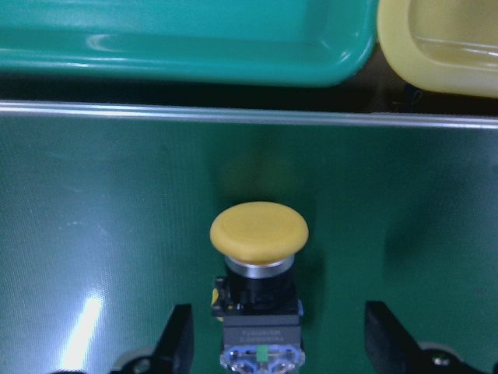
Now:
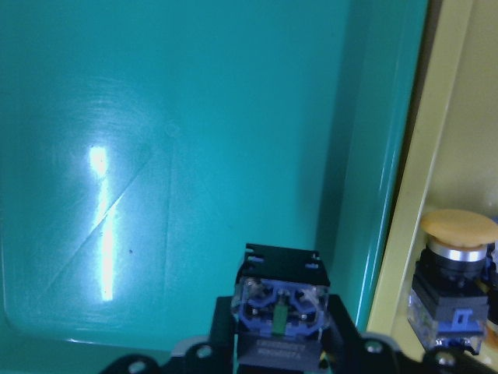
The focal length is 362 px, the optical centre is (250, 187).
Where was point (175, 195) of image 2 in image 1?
out of view
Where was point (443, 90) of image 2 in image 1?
out of view
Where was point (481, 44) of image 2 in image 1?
out of view
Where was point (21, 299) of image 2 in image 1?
out of view
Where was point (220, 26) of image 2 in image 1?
out of view
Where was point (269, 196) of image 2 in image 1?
out of view
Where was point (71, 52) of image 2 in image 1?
out of view
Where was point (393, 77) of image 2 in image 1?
out of view
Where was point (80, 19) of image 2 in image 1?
out of view
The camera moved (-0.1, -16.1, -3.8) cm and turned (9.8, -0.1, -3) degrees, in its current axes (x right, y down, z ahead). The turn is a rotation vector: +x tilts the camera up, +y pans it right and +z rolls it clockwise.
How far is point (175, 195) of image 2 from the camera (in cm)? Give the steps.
Same point in image 1: out of view, so can't triangulate
Depth ≈ 22.1 cm
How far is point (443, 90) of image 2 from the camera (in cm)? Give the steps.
Same point in image 1: out of view, so can't triangulate
Depth ≈ 18.0 cm
